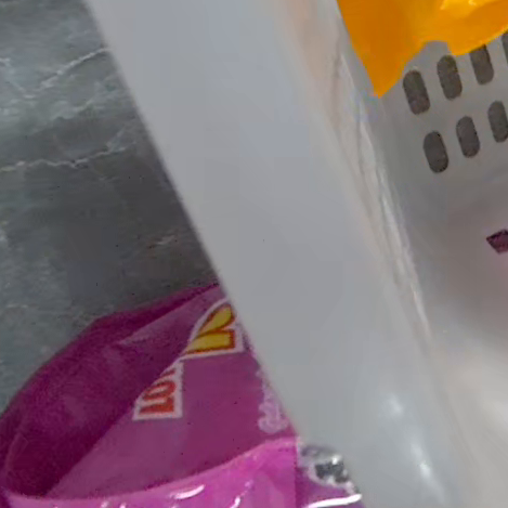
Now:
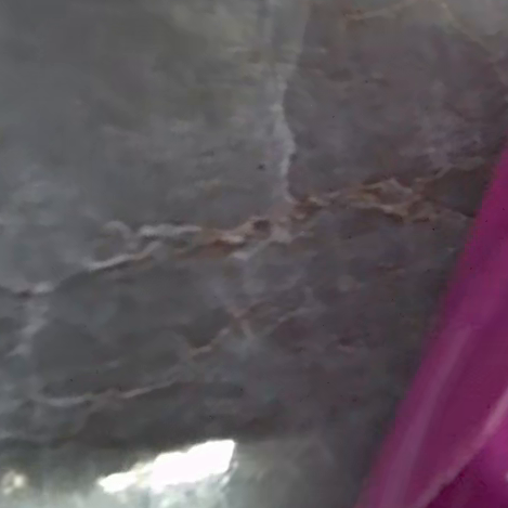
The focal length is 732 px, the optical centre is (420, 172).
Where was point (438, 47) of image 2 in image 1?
[33, 328]
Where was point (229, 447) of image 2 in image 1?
out of view
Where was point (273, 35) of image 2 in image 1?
out of view
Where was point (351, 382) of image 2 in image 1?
out of view
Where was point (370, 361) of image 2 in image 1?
out of view
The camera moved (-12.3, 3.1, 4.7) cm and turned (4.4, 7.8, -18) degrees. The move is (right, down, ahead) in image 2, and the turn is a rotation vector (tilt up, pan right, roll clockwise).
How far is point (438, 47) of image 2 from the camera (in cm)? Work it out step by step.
Match in image 1: (33, 328)
Lens distortion: small, but non-square pixels can throw off triangulation
Estimated depth ≈ 10.8 cm
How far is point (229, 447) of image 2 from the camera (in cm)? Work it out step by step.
Match in image 1: out of view, so can't triangulate
Estimated depth ≈ 11.0 cm
